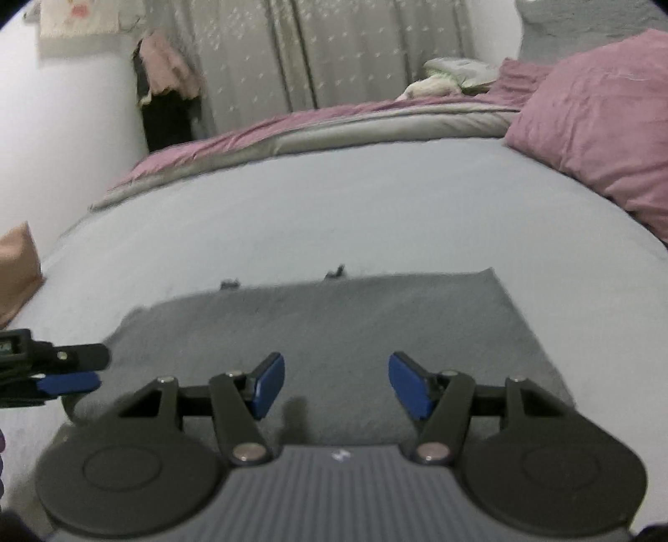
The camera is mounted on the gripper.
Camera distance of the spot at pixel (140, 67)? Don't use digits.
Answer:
sixty-three inches
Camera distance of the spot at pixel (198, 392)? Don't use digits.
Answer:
three inches
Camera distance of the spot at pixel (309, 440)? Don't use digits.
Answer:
six inches
